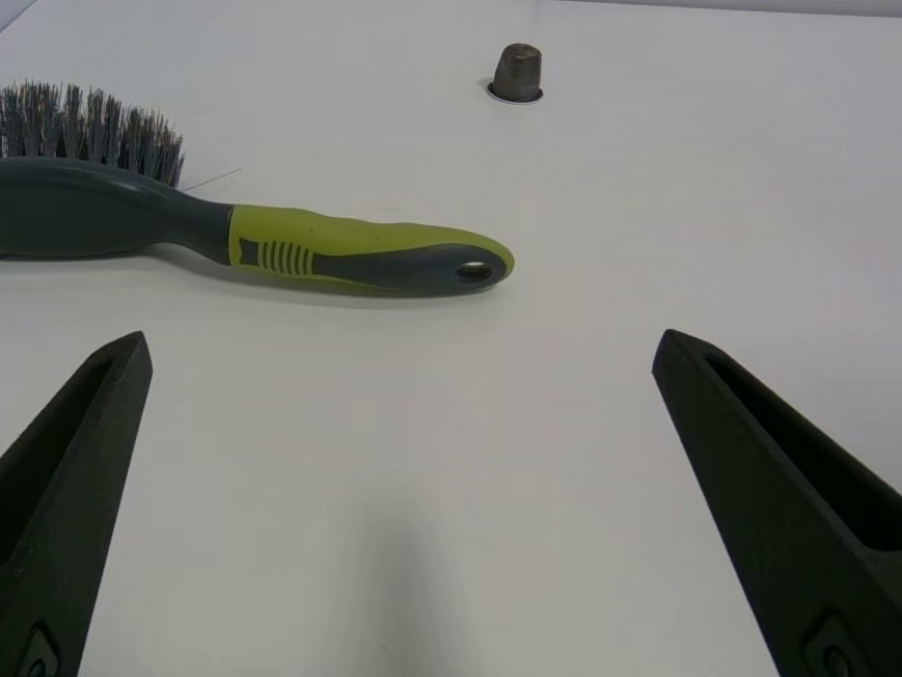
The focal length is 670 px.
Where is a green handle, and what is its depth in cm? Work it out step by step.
Pixel: (413, 258)
Opposite edges: (228, 235), (510, 270)
Span in the image = √((510 - 228)² + (270 - 235)²) = 284 px
Actual span ≈ 11.4 cm
Depth = focal length · actual span / span in the image = 670 · 11.4 / 284 = 26.9 cm
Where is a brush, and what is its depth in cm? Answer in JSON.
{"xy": [25, 169], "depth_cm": 26.3}
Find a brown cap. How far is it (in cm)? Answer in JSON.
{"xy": [514, 86], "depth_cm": 41.8}
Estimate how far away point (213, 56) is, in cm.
47.0
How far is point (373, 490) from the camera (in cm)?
21.4
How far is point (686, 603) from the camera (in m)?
0.189
